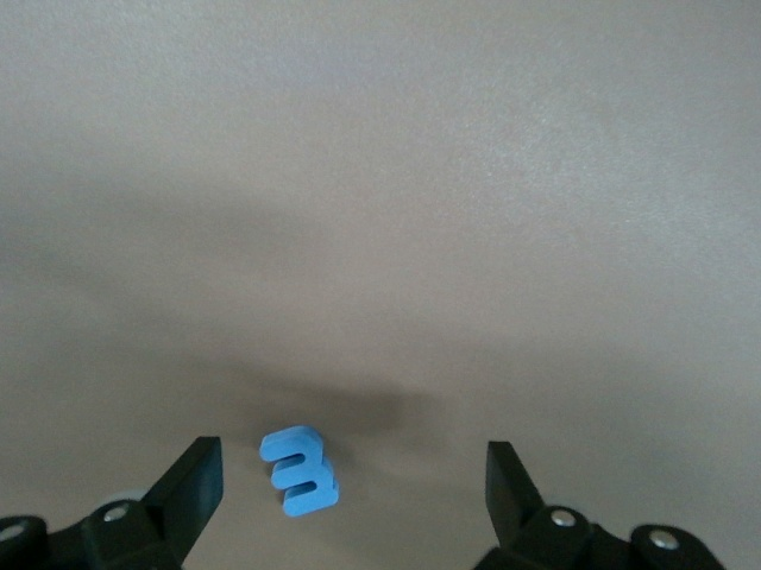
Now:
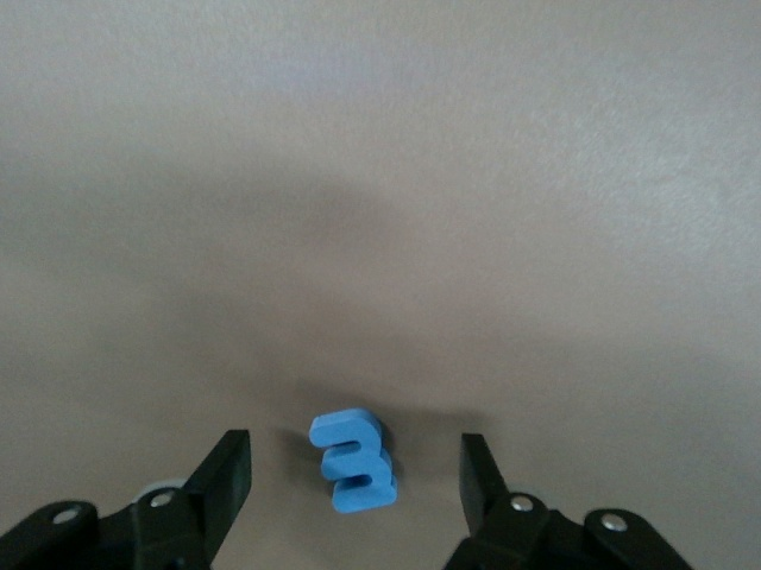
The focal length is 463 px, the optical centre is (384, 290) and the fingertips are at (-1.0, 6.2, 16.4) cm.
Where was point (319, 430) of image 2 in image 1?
[268, 447]
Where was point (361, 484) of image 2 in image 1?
[307, 490]
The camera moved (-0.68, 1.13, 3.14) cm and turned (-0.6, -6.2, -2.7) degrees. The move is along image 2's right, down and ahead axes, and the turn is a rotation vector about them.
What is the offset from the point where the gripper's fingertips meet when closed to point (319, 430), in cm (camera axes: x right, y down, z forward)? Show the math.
Same point in image 1: (268, 447)
Lens distortion: small
Without the rotation = (268, 447) rotated by (0.6, 6.2, 2.7) degrees = (313, 434)
Parallax in x = 313 - 319 = -6 px, too small to triangulate
Estimated depth ≈ 15.8 cm
Right of the camera = (x - centre x) × depth / focal length = (319 - 384) × 15.8 / 463 = -2.2 cm
Down from the camera = (y - centre y) × depth / focal length = (430 - 290) × 15.8 / 463 = 4.8 cm
From the fingertips = (right, down, depth) - fingertips = (-2.2, 4.8, 15.8) - (-1.0, 6.2, 16.4) = (-1.2, -1.4, -0.6) cm
Would closing now pinch that exact spot? maybe
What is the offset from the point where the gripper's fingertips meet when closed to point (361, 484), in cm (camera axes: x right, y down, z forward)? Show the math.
Same point in image 1: (307, 490)
Lens distortion: small
Without the rotation = (307, 490) rotated by (0.6, 6.2, 2.7) degrees = (349, 479)
Parallax in x = 349 - 361 = -12 px
Pixels from centre = 349 - 384 = -35 px
Depth = (focal length × move right - pixels from centre × move ahead) / parallax = (463 × (-0.68) - (-35) × 3.14) / (-12) = (-314.84 - (-109.9)) / (-12) = -204.94 / (-12) = 17.1 cm
Right of the camera = (x - centre x) × depth / focal length = (361 - 384) × 17.1 / 463 = -0.8 cm
Down from the camera = (y - centre y) × depth / focal length = (484 - 290) × 17.1 / 463 = 7.2 cm
From the fingertips = (right, down, depth) - fingertips = (-0.8, 7.2, 17.1) - (-1.0, 6.2, 16.4) = (0.2, 1.0, 0.7) cm
Would closing now pinch that exact spot? maybe
